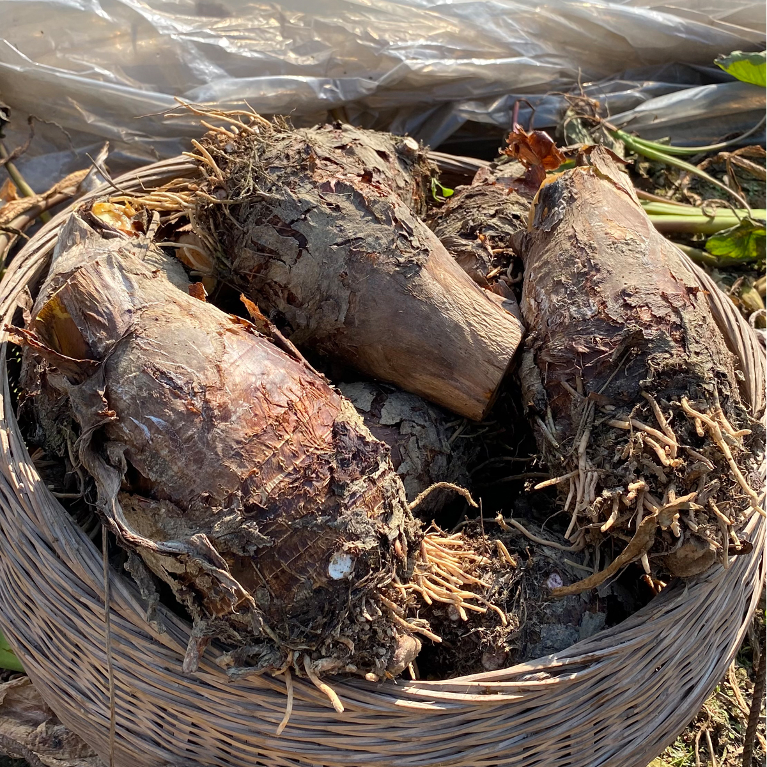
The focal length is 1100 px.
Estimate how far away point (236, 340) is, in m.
0.487
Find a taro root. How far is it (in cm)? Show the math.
Pixel: (226, 464)
Edges: (54, 257), (406, 664)
Span in the image = sqrt((406 - 54)^2 + (664 - 257)^2) = 538 px
Real span: about 23.0 cm
Distance = focal length * real span / span in the image = 1100 * 23.0 / 538 = 47.0 cm
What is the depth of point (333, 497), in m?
0.468
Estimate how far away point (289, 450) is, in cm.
46.8
